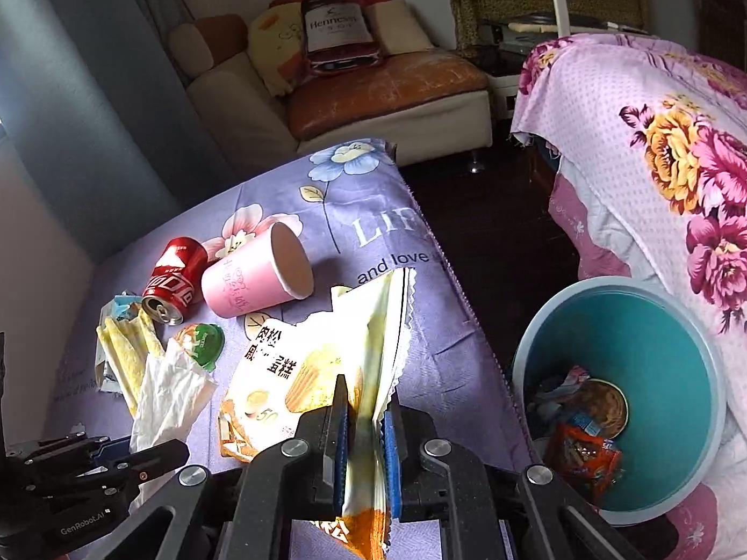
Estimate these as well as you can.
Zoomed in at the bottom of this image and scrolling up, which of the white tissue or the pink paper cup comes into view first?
The white tissue.

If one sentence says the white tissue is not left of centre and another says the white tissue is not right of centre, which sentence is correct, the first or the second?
The second.

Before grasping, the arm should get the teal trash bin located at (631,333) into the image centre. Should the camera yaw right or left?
Right.

